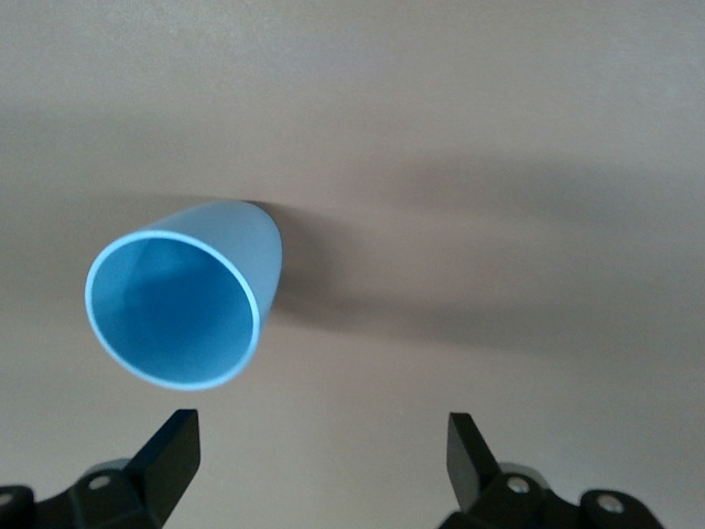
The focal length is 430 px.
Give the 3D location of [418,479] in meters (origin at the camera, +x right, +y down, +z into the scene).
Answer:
(0.054, 0.183, 0.362)

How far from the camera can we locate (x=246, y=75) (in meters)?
0.245

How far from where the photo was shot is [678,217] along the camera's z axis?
0.874 ft

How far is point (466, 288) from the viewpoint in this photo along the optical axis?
292 mm

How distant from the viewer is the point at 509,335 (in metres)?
0.305

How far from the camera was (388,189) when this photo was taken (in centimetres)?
26.7

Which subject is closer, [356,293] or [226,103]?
[226,103]

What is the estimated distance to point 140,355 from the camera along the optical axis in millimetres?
206

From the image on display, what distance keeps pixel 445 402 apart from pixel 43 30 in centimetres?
35.5

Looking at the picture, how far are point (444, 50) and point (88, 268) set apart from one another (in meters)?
0.273

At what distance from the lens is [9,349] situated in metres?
0.326

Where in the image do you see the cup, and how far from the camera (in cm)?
(188, 298), 25.5 cm

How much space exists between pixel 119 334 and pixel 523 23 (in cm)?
26.3

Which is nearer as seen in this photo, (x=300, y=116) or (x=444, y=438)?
(x=300, y=116)

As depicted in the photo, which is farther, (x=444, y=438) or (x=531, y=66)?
(x=444, y=438)

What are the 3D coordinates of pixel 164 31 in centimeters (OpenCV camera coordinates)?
(-10.7, -13.2, 23.7)

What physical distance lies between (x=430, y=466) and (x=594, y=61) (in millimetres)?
315

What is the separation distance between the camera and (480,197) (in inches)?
10.51
